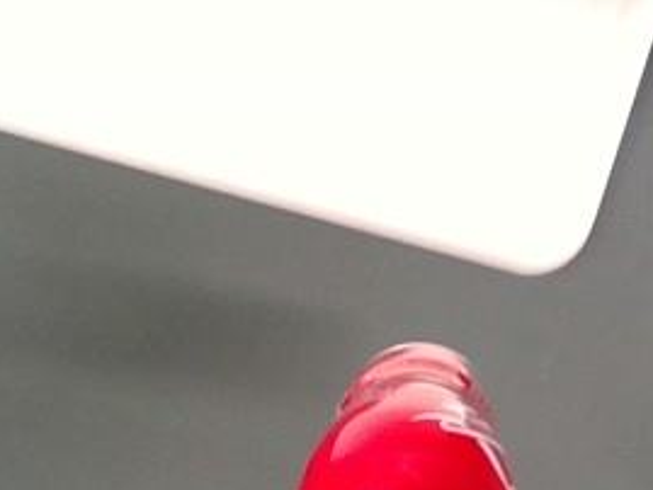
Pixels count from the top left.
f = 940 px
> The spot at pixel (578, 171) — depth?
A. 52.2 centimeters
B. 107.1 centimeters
A. 52.2 centimeters
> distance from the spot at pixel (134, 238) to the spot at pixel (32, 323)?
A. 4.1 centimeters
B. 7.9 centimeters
B. 7.9 centimeters
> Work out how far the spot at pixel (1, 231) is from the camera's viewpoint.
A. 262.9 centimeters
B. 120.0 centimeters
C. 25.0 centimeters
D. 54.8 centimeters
D. 54.8 centimeters
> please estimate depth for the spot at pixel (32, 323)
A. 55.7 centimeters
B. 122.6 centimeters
A. 55.7 centimeters
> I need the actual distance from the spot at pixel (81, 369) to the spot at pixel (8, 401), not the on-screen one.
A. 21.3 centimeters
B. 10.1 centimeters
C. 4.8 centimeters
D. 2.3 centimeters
C. 4.8 centimeters
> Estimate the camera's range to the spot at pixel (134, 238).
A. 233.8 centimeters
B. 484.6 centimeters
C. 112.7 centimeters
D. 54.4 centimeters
D. 54.4 centimeters
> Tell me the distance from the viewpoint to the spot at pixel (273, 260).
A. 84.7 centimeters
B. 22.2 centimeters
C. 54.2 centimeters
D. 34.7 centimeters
C. 54.2 centimeters
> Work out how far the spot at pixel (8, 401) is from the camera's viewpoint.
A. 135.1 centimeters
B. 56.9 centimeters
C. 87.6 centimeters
B. 56.9 centimeters
